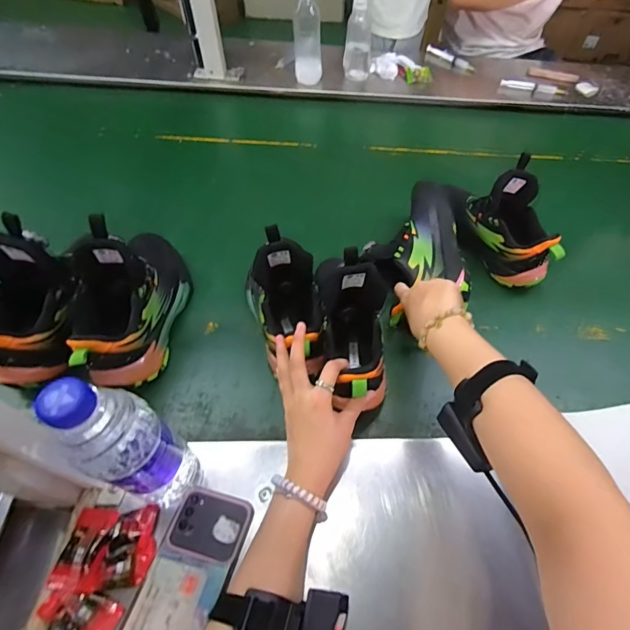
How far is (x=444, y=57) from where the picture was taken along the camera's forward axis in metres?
0.986

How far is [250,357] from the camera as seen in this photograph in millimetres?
582

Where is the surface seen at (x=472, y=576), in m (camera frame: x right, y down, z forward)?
(0.165, 0.269, 0.419)

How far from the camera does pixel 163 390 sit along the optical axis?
22.21 inches

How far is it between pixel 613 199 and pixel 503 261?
1.194 feet

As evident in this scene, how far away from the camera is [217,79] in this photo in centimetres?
92.4

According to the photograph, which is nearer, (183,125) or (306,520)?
(306,520)

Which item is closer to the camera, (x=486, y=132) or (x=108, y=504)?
(x=108, y=504)

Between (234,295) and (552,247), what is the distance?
1.564 ft

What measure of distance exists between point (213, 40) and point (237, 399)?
2.530 ft

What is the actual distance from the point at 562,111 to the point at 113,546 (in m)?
1.185

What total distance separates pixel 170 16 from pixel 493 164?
108.7cm

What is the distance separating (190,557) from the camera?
42.5cm

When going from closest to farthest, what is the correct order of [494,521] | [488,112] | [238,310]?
[494,521]
[238,310]
[488,112]

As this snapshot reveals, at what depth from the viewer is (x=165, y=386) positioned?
56.7 cm

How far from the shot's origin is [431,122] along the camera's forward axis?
1.013 m

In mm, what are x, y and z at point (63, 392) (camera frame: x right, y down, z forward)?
(-161, 49, 289)

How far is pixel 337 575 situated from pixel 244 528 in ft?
0.406

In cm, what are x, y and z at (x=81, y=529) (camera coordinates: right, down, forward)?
(-22.1, 20.5, 43.6)

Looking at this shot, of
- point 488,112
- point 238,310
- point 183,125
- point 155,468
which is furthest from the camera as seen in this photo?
point 488,112

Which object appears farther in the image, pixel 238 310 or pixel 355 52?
pixel 355 52

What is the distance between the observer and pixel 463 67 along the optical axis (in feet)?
3.197

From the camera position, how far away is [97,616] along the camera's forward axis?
0.412 m
